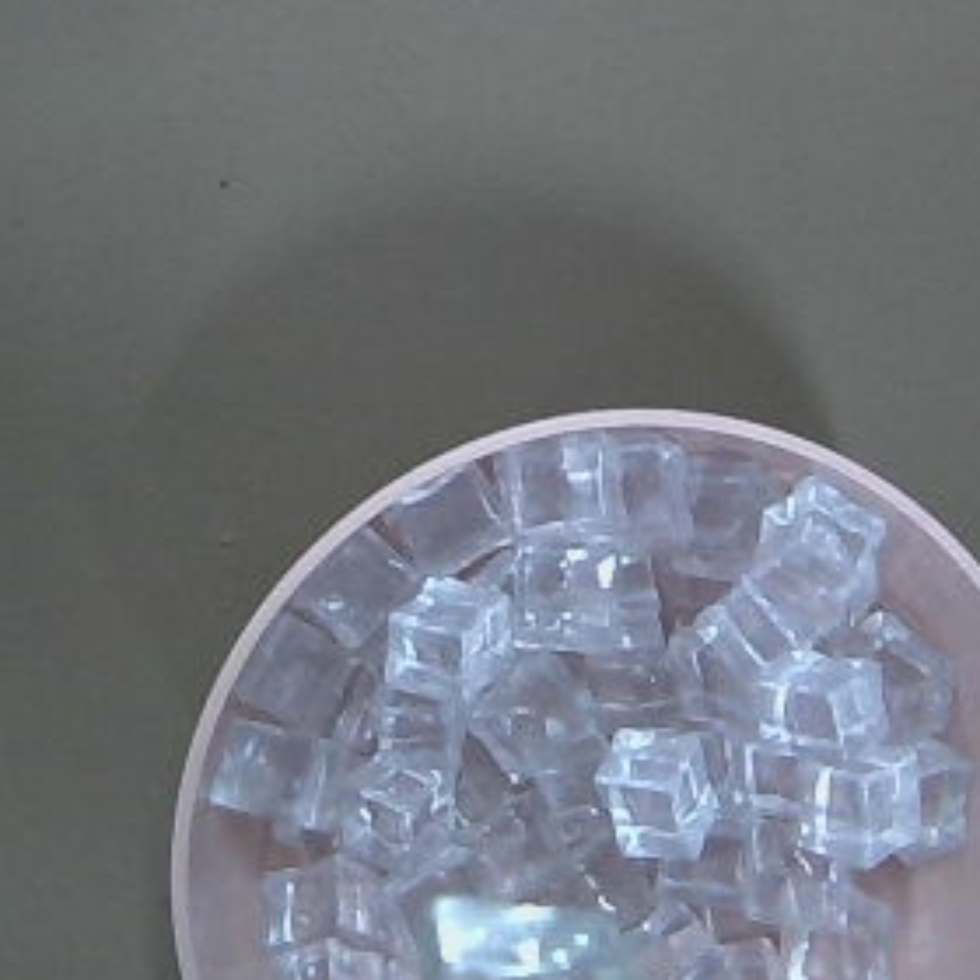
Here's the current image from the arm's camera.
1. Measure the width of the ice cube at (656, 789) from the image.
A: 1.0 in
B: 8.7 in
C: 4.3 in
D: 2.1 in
A
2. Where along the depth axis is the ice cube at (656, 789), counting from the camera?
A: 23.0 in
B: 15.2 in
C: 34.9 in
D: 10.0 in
B
